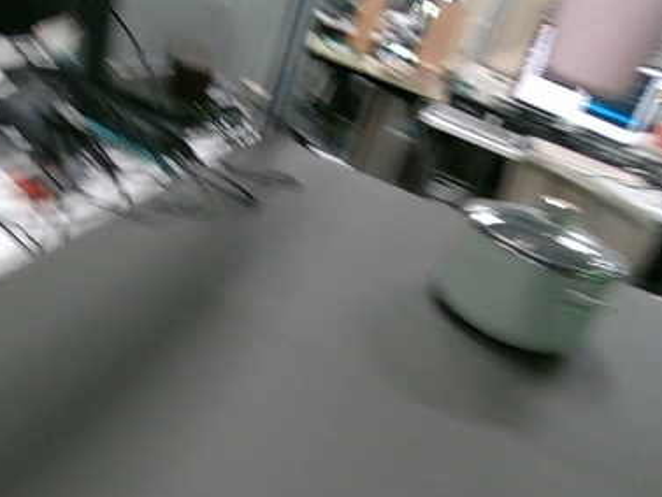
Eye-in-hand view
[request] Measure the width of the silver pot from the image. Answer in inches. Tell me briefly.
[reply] Approximately 8.4 inches.
